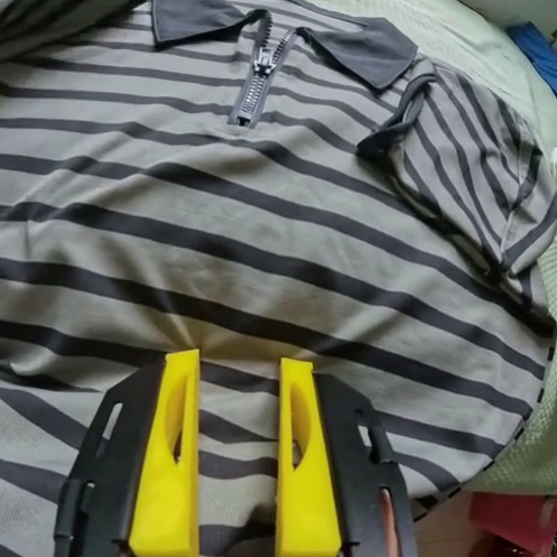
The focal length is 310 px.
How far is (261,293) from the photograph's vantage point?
0.591 ft

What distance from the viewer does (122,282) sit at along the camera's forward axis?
0.163m

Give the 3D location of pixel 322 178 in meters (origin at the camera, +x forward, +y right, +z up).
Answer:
(0.218, 0.030, 0.070)

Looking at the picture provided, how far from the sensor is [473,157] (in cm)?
27.5

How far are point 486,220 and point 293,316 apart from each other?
20.8 cm

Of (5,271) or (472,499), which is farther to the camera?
(472,499)

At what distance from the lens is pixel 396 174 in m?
0.230

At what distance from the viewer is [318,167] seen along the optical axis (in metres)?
0.221

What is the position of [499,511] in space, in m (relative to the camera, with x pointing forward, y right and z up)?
(0.628, 0.698, -0.620)

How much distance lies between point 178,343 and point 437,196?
0.708 feet

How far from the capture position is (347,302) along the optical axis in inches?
7.48

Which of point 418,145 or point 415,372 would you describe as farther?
point 418,145

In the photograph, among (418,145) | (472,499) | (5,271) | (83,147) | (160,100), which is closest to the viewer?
(5,271)

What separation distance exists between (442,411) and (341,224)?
145mm

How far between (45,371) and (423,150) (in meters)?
0.331

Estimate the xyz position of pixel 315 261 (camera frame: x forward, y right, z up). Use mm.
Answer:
(192, 22, 11)

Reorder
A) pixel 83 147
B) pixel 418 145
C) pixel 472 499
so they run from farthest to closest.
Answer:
pixel 472 499
pixel 418 145
pixel 83 147

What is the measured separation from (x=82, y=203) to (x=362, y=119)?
0.224 metres

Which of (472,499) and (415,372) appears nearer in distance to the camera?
(415,372)

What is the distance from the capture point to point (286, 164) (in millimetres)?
215

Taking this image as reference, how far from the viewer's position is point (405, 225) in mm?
221

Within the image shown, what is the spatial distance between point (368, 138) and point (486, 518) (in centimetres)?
107.5

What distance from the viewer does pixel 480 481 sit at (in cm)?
23.2
